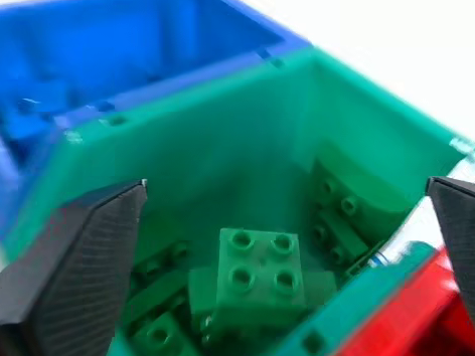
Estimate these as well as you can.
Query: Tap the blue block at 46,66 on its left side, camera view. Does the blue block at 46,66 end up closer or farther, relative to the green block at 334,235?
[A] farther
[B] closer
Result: [B] closer
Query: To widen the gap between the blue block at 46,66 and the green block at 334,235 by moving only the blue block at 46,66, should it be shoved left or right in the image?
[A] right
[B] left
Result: [B] left
